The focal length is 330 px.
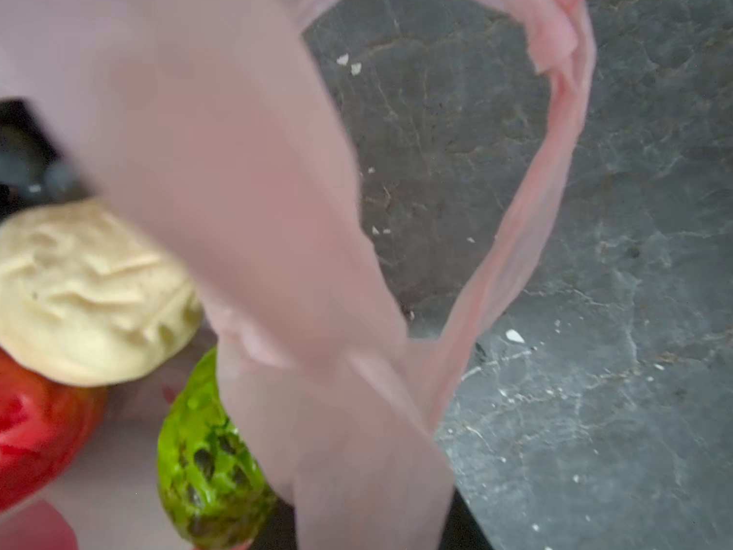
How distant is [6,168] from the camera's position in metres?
0.107

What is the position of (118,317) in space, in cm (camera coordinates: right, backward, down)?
(-7.8, -10.4, 1.3)

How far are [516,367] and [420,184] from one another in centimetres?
9.8

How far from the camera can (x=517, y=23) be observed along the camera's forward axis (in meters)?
0.161

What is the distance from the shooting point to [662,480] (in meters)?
0.164

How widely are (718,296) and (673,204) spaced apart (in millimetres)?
50

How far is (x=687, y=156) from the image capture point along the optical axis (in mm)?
162

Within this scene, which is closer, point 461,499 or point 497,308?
point 461,499

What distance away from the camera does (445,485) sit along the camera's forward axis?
7.8cm

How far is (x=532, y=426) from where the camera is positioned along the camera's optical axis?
0.535ft

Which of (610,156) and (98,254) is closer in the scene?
(98,254)

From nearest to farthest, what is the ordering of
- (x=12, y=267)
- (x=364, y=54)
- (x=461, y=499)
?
1. (x=461, y=499)
2. (x=12, y=267)
3. (x=364, y=54)

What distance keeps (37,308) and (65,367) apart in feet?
0.062

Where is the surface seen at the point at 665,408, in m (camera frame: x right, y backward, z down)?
(0.153, -0.163, 0.064)

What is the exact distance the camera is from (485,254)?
16.2 cm

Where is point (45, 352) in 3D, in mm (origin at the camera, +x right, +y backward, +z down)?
(-98, -101, 22)

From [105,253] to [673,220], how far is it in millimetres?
244

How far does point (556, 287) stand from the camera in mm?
162

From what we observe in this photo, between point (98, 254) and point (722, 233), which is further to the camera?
point (722, 233)

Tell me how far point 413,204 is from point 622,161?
0.352 ft

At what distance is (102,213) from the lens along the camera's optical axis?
0.355 feet

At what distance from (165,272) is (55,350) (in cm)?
3.7

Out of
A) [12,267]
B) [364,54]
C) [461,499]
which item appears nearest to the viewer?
[461,499]
